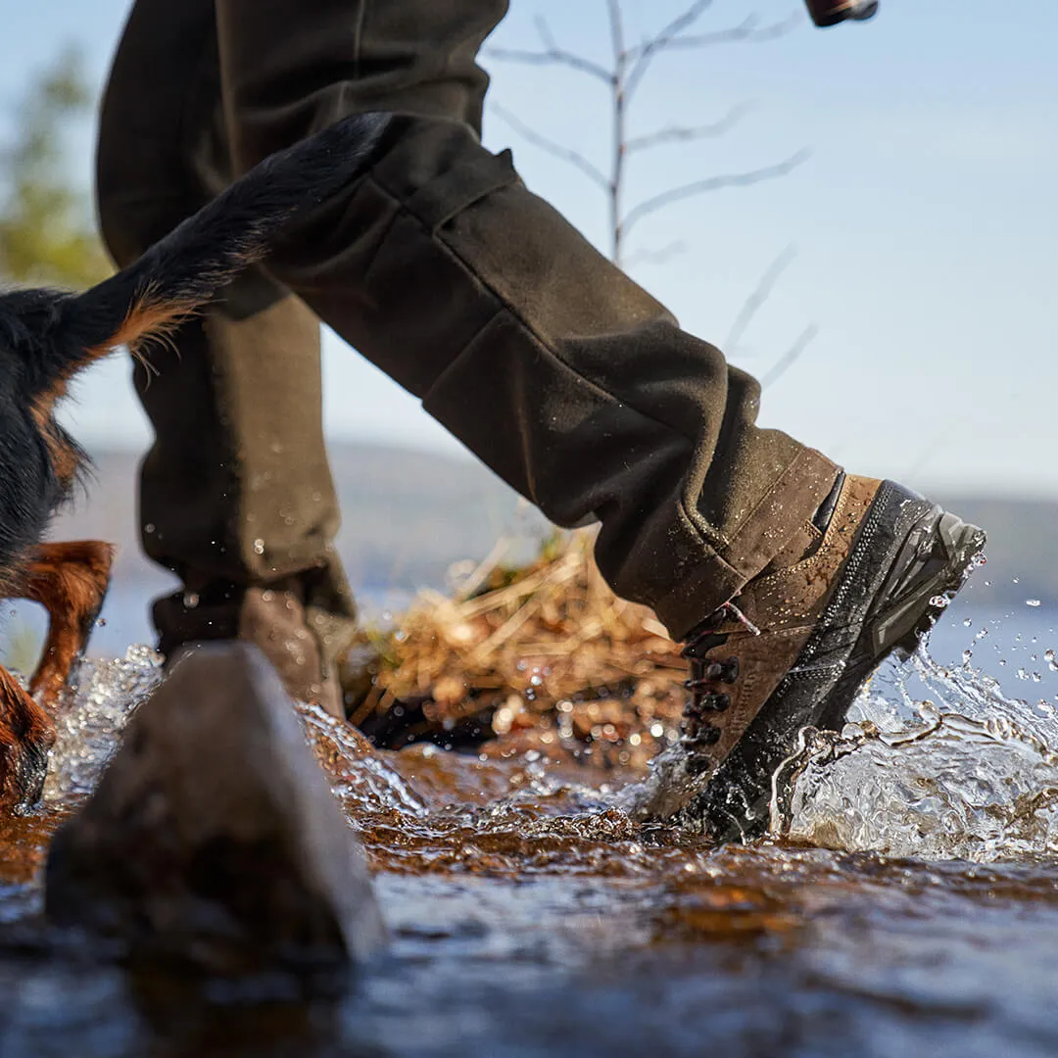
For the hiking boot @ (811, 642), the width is 11 cm.
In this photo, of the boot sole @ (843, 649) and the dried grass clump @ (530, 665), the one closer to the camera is the boot sole.
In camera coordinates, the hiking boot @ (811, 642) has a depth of 124 cm.
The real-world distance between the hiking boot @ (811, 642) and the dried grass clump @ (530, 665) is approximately 94 cm.
